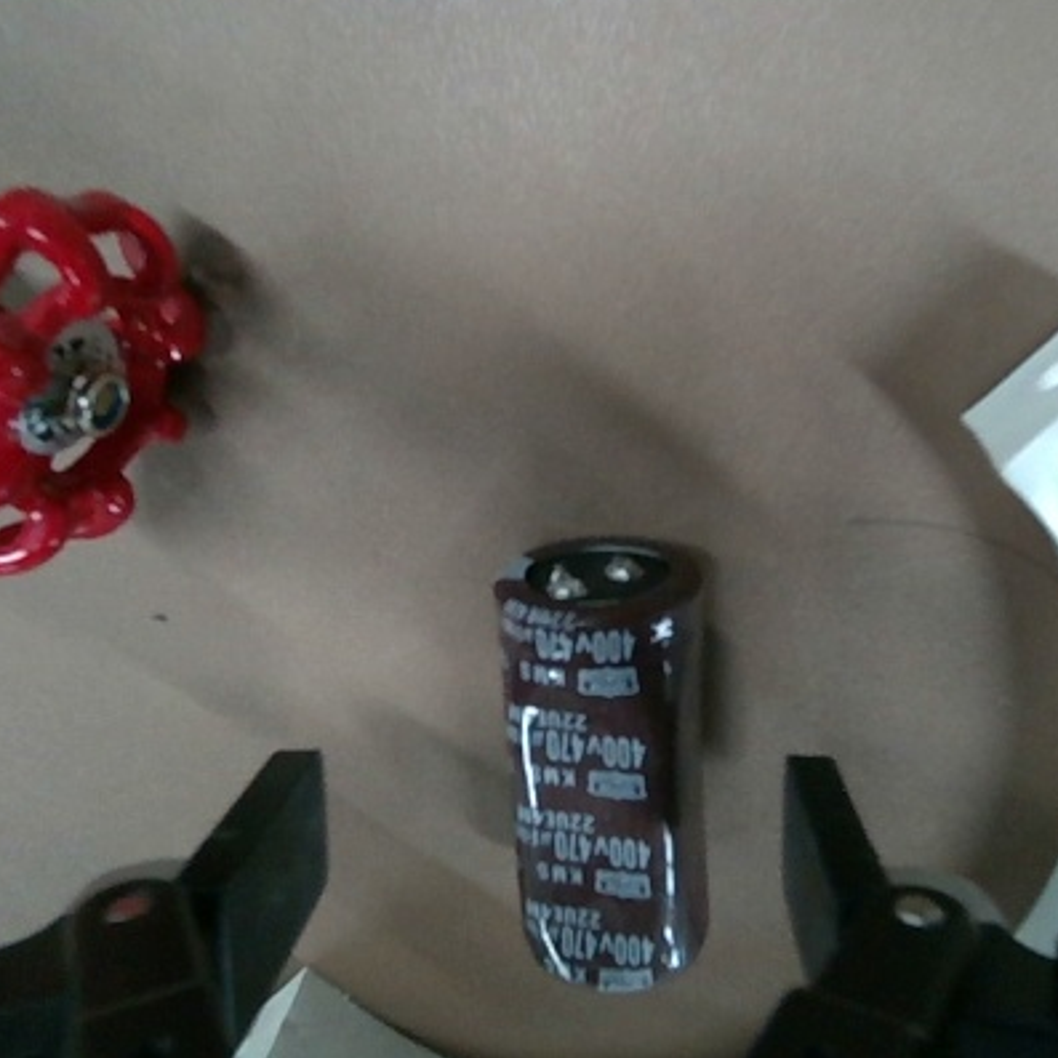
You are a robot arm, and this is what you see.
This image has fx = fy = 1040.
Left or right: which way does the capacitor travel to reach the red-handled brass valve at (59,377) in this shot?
Left
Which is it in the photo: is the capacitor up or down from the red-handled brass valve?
Down
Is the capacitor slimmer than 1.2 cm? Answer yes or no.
No
